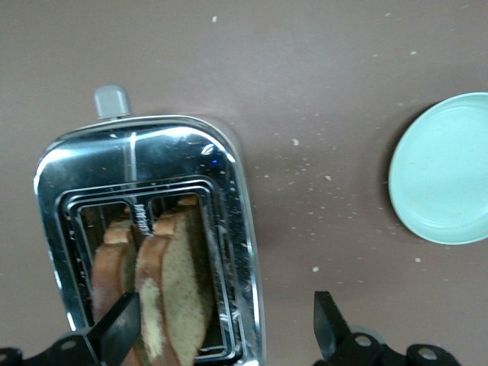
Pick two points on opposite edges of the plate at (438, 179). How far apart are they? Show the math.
True span ≈ 18.5 cm
Opposite edges: (438, 104), (438, 242)
Span in pixels = 242 - 104 = 138 px
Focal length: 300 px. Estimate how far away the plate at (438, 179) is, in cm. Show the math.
Depth = focal length · true span / span in pixels = 300 · 18.5 / 138 = 40.2 cm
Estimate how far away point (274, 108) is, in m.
0.373
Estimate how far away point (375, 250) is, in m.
0.420
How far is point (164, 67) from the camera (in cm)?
35.7
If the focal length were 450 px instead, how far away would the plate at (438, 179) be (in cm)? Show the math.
Depth = focal length · true span / span in pixels = 450 · 18.5 / 138 = 60.3 cm
